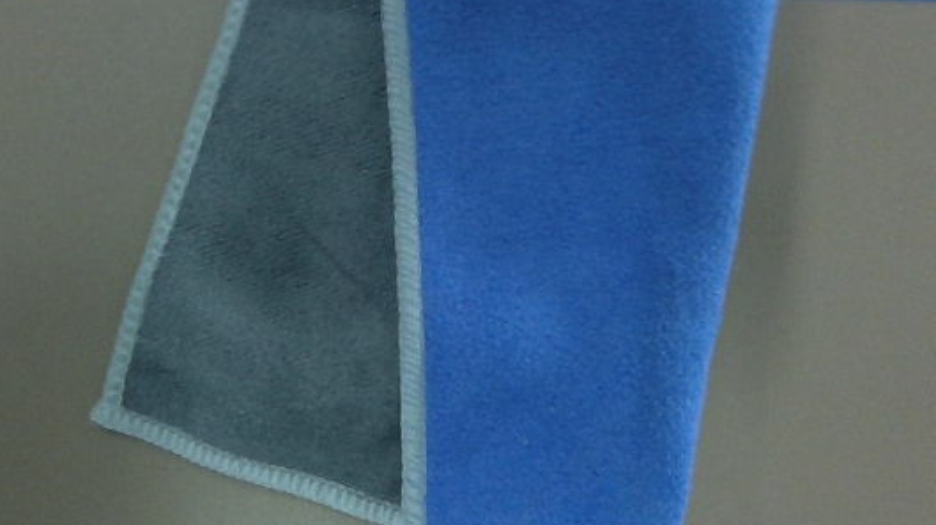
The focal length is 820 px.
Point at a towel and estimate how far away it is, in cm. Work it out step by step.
Pixel: (427, 303)
Endpoints: (170, 178), (725, 281)
Size in the image = √((725 − 170)² + (281 − 178)²) = 564 px
Physical size ≈ 15.1 cm
Distance = focal length × physical size ÷ size in the image = 820 × 15.1 ÷ 564 = 22.0 cm
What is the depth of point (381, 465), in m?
0.227
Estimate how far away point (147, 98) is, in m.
0.223
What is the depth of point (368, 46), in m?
0.222
